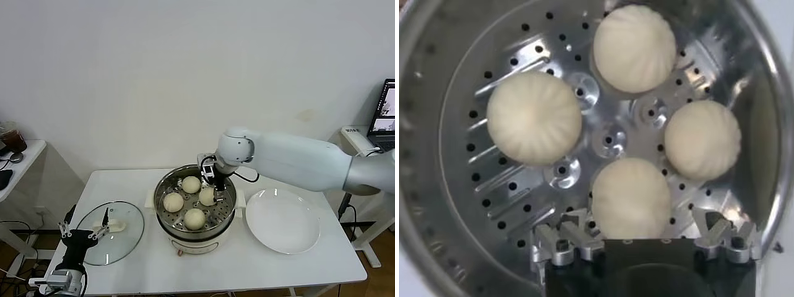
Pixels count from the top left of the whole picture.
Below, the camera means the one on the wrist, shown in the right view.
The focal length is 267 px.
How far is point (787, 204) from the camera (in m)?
0.21
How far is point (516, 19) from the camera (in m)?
0.23
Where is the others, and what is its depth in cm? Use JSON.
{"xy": [535, 118], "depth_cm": 19.5}
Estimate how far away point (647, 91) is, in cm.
25.3
